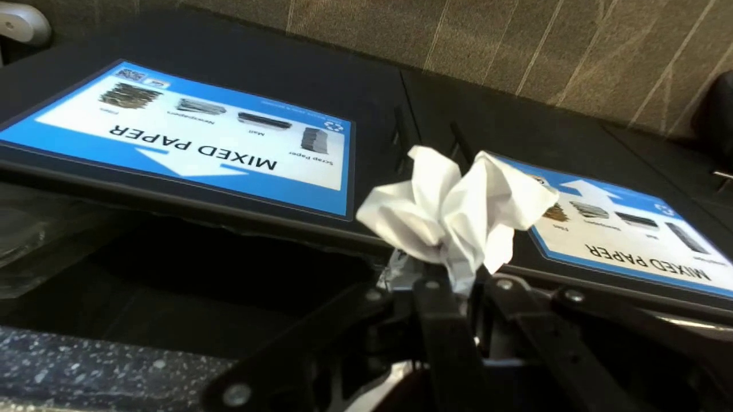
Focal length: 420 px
Prompt: How far from the camera would you say the paper @ [458, 212] is (mm)? Roughly is fine.
Response: 137

Prompt: Tell me: the point at [688, 296] or the point at [523, 327], which is nearer the camera?
Response: point at [523, 327]

Prompt: camera to the point at [302, 363] distance pls
(Unit: mm) Roughly is fine.
Response: 92

Prompt: I want the one farther from the camera, the point at [166, 375] or the point at [316, 363].
Response: point at [166, 375]

Prompt: How far does the camera sit from the point at [600, 59] (mm)? Roughly is fine.
Response: 945

Prompt: The point at [416, 273] is how far from the camera (mm)? Roughly is fine.
Response: 148

Prompt: How much is the distance from the paper @ [458, 212] to the point at [688, 296] (mm)? Roughly is fine.
Response: 404

